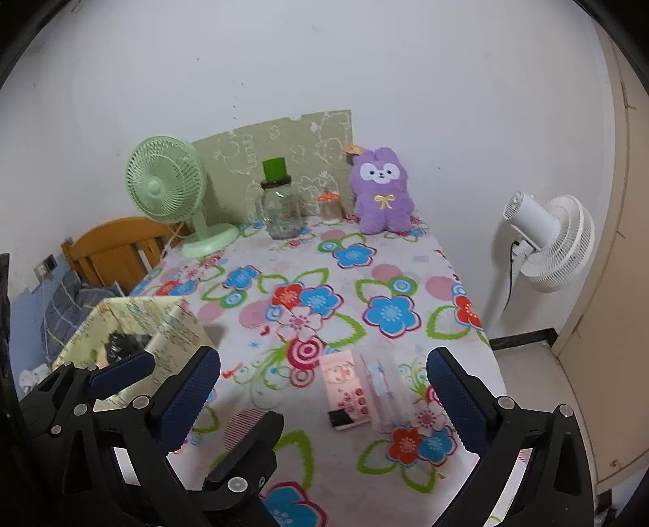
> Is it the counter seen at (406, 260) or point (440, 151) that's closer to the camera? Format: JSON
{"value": "counter seen at (406, 260)"}
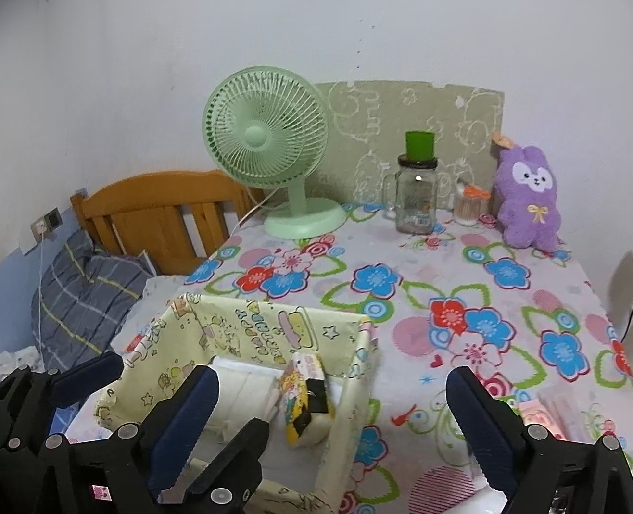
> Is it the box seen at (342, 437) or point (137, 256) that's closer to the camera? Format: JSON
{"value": "box seen at (342, 437)"}
